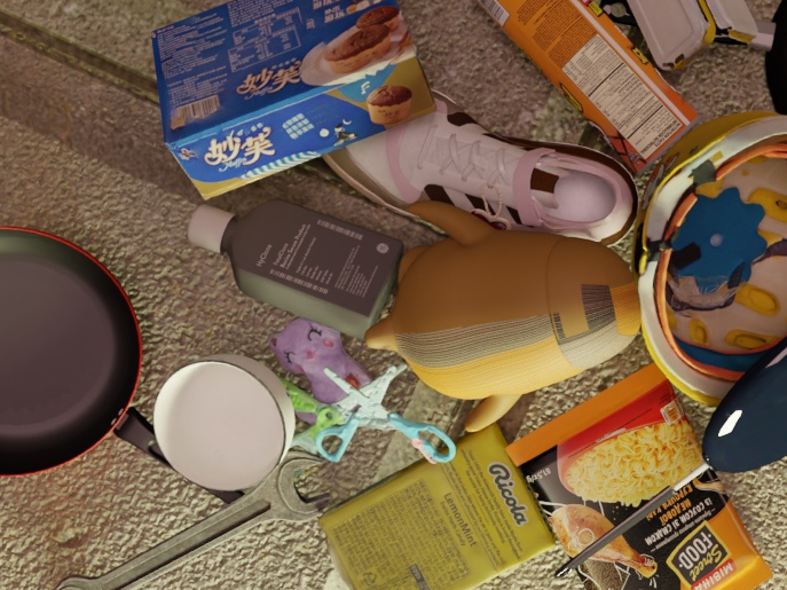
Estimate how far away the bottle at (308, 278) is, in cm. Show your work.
Endpoints: (190, 221), (393, 294)
True size ≈ 18.4 cm
Apparent size = sqrt((393 - 190)^2 + (294 - 221)^2) = 216 px
Focal length ≈ 1050 px
Depth = focal length * true size / apparent size = 1050 * 18.4 / 216 = 89.4 cm
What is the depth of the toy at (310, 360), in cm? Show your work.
Endpoints: (291, 321), (344, 396)
True size ≈ 8.1 cm
Apparent size = sqrt((344 - 291)^2 + (396 - 321)^2) = 92 px
Depth = focal length * true size / apparent size = 1050 * 8.1 / 92 = 92.4 cm
